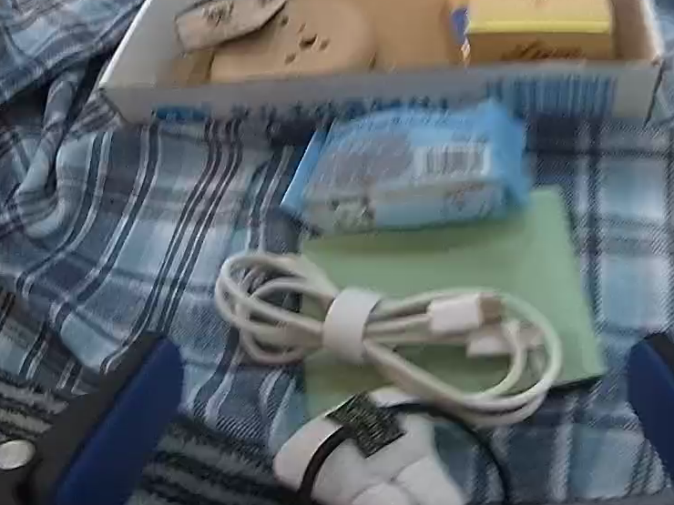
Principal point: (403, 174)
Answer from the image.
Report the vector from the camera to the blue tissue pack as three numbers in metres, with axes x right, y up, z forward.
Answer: (-0.004, 0.003, 0.183)
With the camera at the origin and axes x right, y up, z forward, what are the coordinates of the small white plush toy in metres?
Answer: (-0.002, -0.079, 0.128)
